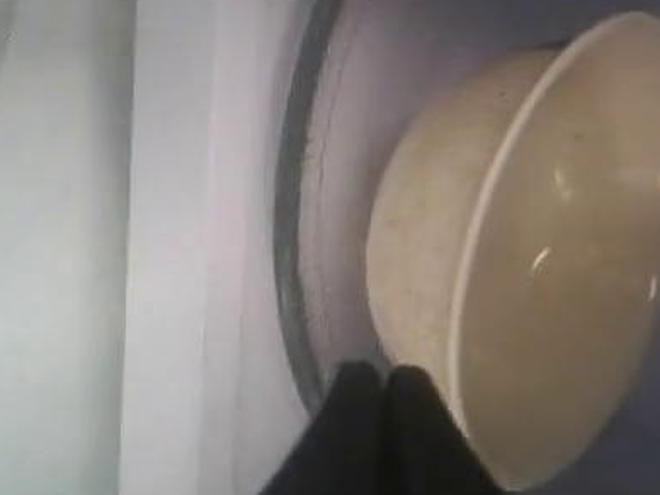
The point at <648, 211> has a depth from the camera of 0.25 m.
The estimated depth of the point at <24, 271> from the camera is 0.23 m.
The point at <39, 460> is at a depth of 0.24 m.
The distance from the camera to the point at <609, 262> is 0.26 m.
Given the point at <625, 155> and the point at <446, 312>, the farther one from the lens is the point at <625, 155>.
